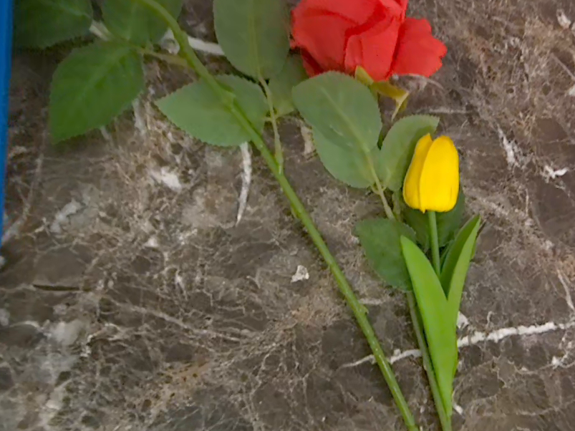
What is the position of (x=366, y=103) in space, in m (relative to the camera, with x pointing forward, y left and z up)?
(0.268, -0.045, 0.058)

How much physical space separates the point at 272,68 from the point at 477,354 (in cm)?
21.5

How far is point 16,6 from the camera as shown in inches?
10.21

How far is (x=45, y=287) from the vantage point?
25.3cm

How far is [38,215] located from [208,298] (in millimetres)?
82

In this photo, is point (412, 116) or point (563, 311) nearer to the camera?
point (412, 116)

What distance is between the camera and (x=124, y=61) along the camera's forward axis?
10.19 inches

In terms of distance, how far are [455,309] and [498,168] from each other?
0.109 meters

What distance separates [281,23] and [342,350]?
0.177 metres

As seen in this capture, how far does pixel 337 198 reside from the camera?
296 mm

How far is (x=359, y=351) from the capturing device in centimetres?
28.7

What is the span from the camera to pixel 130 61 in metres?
0.259

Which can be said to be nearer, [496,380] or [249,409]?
[249,409]

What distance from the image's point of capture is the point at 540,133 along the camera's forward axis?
0.345 m

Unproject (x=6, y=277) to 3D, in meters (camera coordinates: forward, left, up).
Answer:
(0.250, 0.117, -0.026)

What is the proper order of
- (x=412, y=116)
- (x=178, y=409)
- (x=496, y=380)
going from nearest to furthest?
(x=178, y=409), (x=412, y=116), (x=496, y=380)

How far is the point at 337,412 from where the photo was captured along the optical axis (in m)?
0.279

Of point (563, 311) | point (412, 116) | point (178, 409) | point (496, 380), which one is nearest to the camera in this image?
point (178, 409)

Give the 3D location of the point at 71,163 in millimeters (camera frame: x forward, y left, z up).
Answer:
(263, 96, 22)

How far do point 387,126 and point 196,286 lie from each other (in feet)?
0.462

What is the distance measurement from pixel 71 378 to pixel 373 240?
0.530 feet

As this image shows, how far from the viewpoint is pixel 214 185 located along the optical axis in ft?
0.912

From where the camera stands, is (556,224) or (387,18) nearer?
(387,18)
